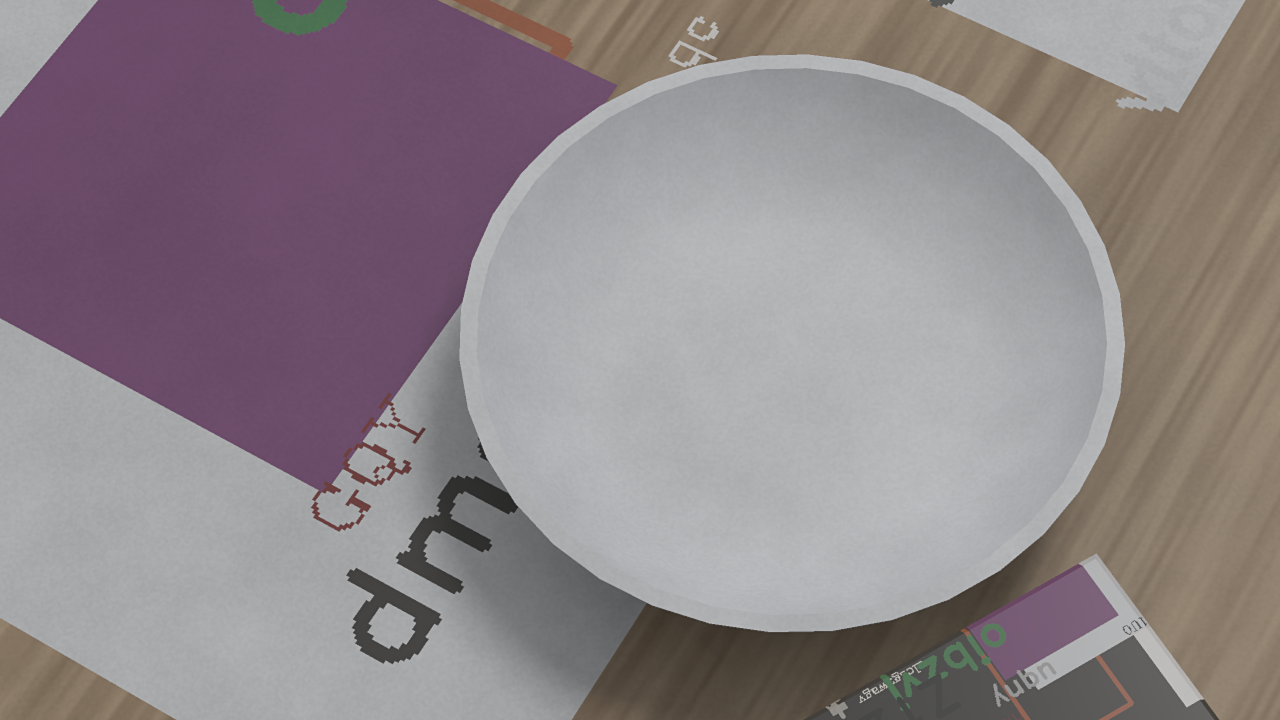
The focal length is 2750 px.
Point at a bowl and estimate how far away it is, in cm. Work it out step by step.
Location: (791, 343)
Edges: (460, 351), (1123, 334)
Apparent size = √((1123 - 460)² + (351 - 334)²) = 663 px
Physical size ≈ 11.2 cm
Depth = focal length × physical size / apparent size = 2750 × 11.2 / 663 = 46.5 cm
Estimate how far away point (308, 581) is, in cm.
47.2
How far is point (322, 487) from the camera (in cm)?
48.1
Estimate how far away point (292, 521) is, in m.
0.478
